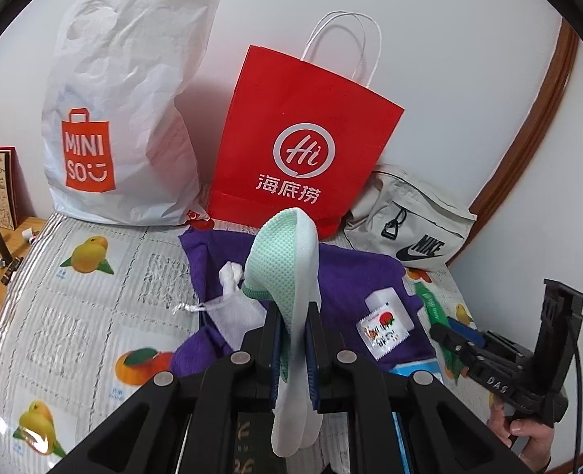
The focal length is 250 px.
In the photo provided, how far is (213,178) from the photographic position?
0.352 meters

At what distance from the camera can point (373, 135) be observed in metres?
0.320

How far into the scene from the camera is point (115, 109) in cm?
17.7

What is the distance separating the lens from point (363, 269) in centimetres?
42.0

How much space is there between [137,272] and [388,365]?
359mm

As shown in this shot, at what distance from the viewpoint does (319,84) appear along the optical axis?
26.7 cm

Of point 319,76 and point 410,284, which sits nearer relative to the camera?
point 319,76

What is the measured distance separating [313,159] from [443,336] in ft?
0.903

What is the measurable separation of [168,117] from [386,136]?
0.944 feet

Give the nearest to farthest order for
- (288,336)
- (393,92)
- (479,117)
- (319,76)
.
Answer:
(288,336) < (319,76) < (393,92) < (479,117)

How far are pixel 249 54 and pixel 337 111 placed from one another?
0.135 meters

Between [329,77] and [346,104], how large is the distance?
1.70 inches

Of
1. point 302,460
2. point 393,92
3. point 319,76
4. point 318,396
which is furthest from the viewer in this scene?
point 393,92

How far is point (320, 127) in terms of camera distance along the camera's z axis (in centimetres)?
30.6

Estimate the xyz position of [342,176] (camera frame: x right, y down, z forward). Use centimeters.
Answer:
(7.6, -9.1, 36.0)

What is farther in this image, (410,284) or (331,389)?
(410,284)

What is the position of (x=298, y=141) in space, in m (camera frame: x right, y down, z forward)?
(0.009, -0.129, 0.318)

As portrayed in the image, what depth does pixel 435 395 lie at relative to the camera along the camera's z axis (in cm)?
5.2

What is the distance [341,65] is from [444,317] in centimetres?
40.9

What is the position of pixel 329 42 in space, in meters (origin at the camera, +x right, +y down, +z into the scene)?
(0.063, -0.324, 0.318)

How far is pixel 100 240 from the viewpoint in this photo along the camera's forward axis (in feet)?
0.899

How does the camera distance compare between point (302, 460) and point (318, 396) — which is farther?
point (302, 460)

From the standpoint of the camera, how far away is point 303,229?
0.388 feet
